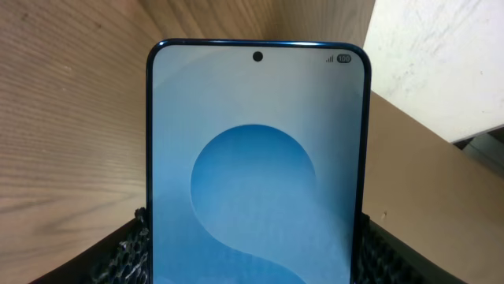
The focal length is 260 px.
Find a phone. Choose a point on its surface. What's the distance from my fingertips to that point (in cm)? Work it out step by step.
Where the fingertips would meet: pixel (251, 232), depth ≈ 9.5 cm
Phone: pixel (257, 103), depth ≈ 8.9 cm
Ahead = object depth − fingertip depth = 8.9 − 9.5 = -0.6 cm
Right of the fingertips ≈ 0.2 cm
Down from the fingertips ≈ -4.7 cm
Total distance = √(ahead² + right² + down²) = √((-0.6)² + 0.2² + (-4.7)²) = 4.7 cm
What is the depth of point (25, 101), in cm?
16.6
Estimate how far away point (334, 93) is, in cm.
9.0
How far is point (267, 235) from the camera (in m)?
0.092
